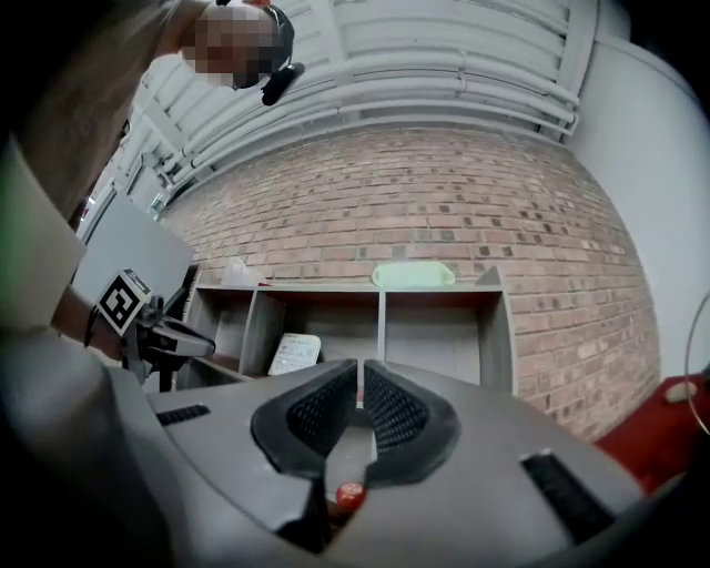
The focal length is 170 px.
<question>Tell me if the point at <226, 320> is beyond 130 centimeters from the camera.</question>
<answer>No.</answer>
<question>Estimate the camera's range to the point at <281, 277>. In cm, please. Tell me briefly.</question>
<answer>Roughly 56.5 centimeters.</answer>
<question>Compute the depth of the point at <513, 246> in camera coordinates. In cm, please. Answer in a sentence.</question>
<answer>It's roughly 44.3 centimeters from the lens.</answer>
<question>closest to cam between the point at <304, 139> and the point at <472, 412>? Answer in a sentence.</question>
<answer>Pretty sure it's the point at <472, 412>.</answer>
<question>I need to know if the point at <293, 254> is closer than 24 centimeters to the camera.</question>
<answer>No.</answer>
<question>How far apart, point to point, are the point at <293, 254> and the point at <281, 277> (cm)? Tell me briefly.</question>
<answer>Around 9.8 centimeters, point to point.</answer>
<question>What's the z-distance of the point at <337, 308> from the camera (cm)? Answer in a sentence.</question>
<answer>It's about 47.1 centimeters away.</answer>
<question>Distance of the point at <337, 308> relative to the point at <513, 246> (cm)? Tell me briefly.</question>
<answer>About 61.7 centimeters, straight-line.</answer>
